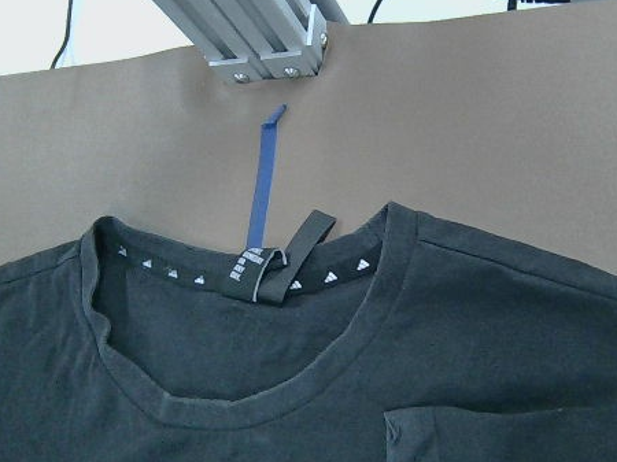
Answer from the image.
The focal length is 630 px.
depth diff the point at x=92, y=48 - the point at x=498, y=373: 0.332 m
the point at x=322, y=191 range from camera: 0.354 m
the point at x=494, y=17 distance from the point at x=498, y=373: 0.191 m
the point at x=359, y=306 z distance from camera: 0.319 m
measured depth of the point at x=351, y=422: 0.304 m
